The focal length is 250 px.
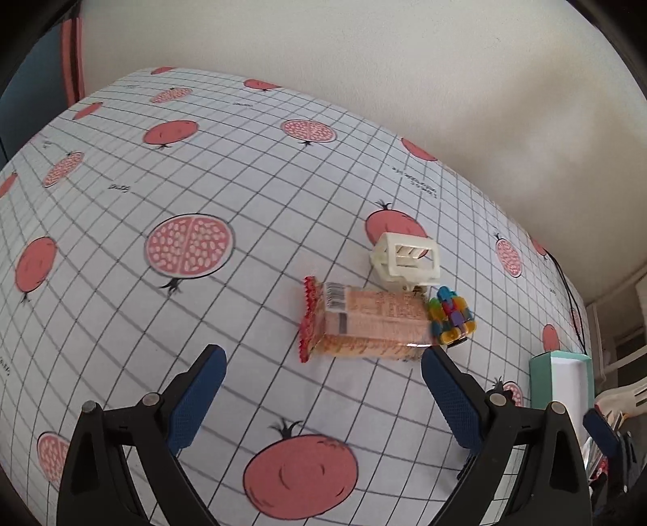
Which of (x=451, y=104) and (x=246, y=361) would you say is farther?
(x=451, y=104)

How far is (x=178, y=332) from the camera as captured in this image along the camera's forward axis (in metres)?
0.135

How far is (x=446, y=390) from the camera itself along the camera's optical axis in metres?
0.081

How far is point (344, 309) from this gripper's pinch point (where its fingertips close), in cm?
2.5

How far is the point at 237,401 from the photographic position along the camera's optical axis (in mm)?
127

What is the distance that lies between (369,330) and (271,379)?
0.217 feet

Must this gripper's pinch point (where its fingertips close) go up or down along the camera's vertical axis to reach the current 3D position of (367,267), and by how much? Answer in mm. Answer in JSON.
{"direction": "up", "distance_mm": 42}

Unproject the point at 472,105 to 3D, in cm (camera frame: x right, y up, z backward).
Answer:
(24.9, 28.4, -28.0)

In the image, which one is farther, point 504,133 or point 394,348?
point 504,133

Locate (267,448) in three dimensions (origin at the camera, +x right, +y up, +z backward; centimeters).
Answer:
(-3.2, -10.1, -11.8)

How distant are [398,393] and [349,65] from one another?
0.477 metres

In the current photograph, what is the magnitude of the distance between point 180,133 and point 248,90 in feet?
0.544

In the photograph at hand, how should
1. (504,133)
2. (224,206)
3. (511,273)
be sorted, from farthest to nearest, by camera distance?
(504,133) → (511,273) → (224,206)

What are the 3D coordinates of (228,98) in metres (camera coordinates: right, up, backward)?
(-0.140, 0.266, -0.281)

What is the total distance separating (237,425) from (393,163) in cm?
32.2

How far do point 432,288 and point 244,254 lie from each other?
15.9 centimetres

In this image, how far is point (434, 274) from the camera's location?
17.6 cm

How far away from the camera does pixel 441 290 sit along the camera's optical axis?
0.541ft

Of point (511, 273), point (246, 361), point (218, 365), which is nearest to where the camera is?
point (218, 365)

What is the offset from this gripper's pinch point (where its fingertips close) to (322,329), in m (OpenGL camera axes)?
(0.000, 0.006, -0.006)

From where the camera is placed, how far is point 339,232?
0.207 metres

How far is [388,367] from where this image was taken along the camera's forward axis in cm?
16.2

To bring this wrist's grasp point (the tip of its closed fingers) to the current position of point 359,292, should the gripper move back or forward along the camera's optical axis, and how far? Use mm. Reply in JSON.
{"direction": "forward", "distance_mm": 25}

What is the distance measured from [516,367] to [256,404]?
0.258 meters

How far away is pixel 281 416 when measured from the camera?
12.9cm

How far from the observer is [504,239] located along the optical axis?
0.293 m
